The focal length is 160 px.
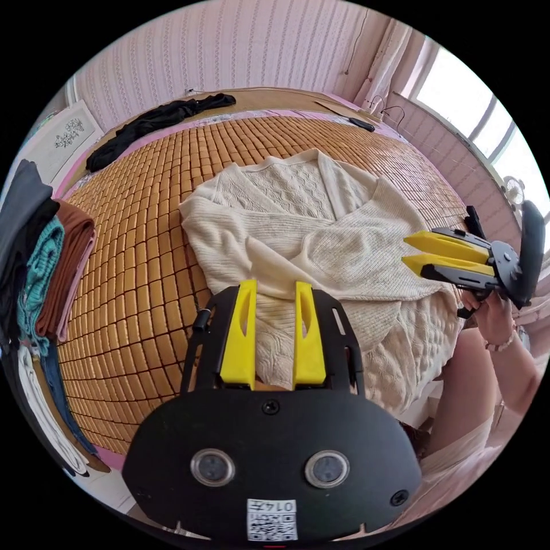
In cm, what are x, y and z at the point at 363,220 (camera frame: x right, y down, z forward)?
(16.4, -11.5, 27.3)

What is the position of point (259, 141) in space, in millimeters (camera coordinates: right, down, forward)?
(-52, -376, 341)

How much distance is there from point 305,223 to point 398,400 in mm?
327

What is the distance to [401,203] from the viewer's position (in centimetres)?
28.8

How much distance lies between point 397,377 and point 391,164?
67.8 cm

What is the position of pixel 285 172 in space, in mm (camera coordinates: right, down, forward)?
(15, -221, 288)

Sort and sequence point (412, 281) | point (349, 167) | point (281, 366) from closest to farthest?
1. point (281, 366)
2. point (412, 281)
3. point (349, 167)

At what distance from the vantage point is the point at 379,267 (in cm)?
22.3

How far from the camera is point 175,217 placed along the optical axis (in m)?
0.230

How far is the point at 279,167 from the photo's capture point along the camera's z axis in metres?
0.285

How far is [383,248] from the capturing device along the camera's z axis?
0.240m

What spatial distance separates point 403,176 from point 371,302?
21.99 inches

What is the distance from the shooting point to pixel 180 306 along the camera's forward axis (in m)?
0.189

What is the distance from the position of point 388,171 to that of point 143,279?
703 mm

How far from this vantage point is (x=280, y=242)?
22.3cm

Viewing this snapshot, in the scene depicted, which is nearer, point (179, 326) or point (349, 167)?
point (179, 326)

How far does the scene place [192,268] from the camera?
206 mm

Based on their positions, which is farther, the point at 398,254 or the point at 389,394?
the point at 398,254

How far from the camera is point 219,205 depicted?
8.49 inches

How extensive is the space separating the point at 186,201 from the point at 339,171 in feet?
1.107

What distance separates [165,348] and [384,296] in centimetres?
30.8

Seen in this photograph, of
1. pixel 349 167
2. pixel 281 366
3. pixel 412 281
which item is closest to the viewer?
pixel 281 366

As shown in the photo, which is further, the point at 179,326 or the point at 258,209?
the point at 258,209
